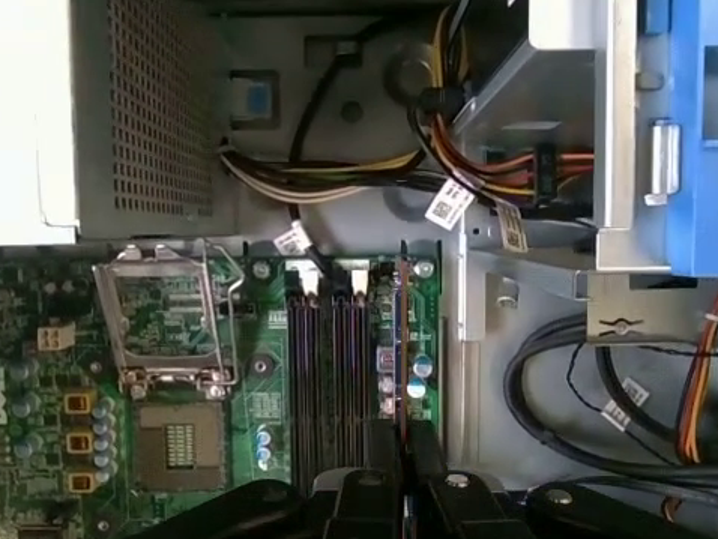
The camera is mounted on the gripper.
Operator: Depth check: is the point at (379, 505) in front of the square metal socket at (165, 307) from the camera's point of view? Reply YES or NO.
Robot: YES
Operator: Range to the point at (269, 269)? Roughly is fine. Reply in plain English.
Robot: The camera sees the point at (269, 269) at a depth of 0.26 m.
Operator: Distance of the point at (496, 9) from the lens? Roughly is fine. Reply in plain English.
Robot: The point at (496, 9) sits 0.15 m from the camera.
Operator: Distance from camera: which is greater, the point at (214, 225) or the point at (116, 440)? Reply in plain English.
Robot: Between the point at (214, 225) and the point at (116, 440), the greater distance from the camera belongs to the point at (116, 440).
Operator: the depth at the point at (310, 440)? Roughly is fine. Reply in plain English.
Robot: The z-distance from the camera to the point at (310, 440) is 0.26 m.
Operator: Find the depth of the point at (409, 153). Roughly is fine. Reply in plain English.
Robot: From the viewpoint of this photo, the point at (409, 153) is 0.27 m away.
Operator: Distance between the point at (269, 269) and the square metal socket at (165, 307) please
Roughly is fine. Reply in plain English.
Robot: As the crow flies, the point at (269, 269) to the square metal socket at (165, 307) is 0.05 m.
